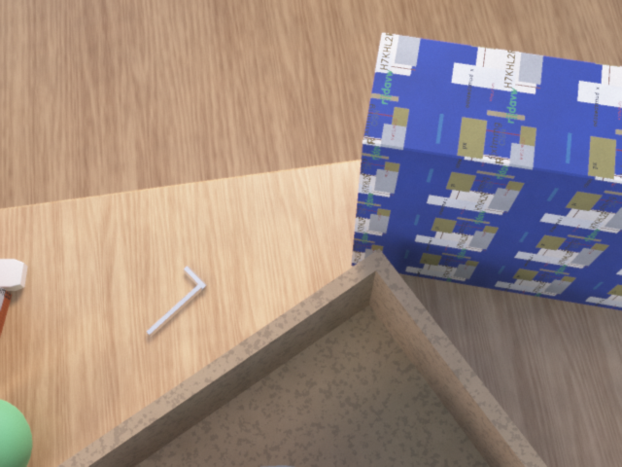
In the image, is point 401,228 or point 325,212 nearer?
point 401,228

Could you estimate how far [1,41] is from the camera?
143.5 centimetres

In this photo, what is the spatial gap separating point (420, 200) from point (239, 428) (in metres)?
0.184

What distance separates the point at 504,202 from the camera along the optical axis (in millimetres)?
379

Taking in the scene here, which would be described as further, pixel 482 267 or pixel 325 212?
pixel 325 212

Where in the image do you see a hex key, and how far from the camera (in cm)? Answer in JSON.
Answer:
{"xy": [181, 303], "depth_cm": 50.1}

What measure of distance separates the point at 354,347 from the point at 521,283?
0.361 feet

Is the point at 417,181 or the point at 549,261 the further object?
the point at 549,261

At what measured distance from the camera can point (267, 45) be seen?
4.666 ft

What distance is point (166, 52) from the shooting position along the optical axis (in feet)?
4.662

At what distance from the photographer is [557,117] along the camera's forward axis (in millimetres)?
350

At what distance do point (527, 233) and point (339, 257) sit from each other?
14.1 centimetres

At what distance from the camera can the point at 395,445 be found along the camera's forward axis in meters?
0.470

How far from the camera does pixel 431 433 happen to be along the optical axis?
472 millimetres

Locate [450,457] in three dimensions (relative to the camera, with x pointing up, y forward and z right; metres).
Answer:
(-0.133, 0.467, 0.083)

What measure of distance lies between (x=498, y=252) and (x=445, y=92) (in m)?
0.122

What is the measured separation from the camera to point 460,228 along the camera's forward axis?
419 millimetres

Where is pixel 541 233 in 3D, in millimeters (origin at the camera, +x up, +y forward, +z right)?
(0, 406, 119)
